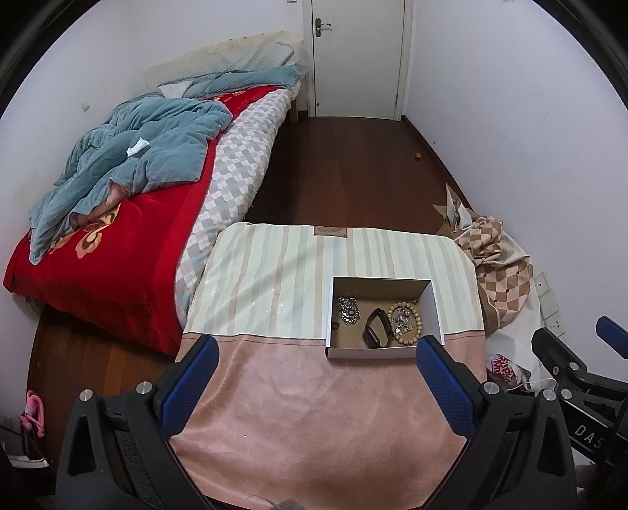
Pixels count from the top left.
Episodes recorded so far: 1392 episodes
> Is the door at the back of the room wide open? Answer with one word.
No
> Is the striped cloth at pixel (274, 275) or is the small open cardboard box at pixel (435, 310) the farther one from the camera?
the striped cloth
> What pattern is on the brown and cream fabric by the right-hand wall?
It has a checkered pattern.
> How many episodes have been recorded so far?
1392 episodes
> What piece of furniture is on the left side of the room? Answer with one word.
Bed
